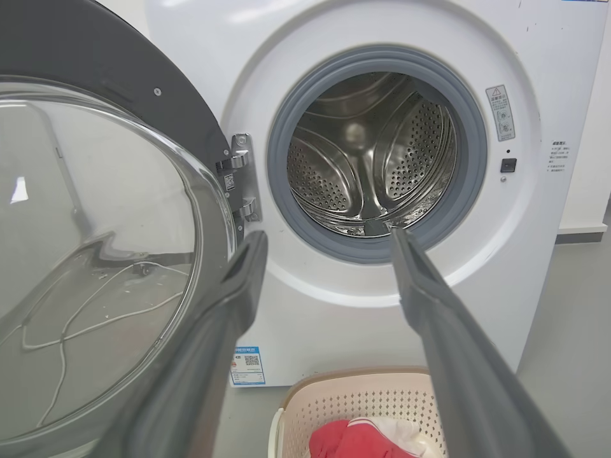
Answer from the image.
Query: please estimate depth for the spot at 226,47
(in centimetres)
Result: about 41 cm
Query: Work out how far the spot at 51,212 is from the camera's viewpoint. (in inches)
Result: about 11 in
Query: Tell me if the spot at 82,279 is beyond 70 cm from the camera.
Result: nope
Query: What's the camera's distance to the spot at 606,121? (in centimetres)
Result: about 91 cm
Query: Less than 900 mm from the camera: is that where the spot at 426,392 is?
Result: yep
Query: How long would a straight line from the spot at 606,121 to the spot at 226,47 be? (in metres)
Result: about 1.23 m
